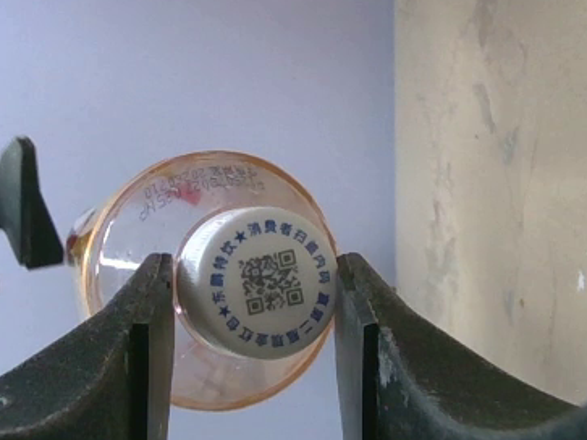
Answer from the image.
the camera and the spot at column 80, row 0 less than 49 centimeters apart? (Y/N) N
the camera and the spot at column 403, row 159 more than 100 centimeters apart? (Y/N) N
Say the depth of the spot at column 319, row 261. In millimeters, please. About 131 millimeters
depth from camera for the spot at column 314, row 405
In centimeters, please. About 78.4 centimeters
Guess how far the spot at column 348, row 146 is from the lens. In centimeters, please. About 67.4 centimeters
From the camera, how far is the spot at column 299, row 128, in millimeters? About 669 millimeters
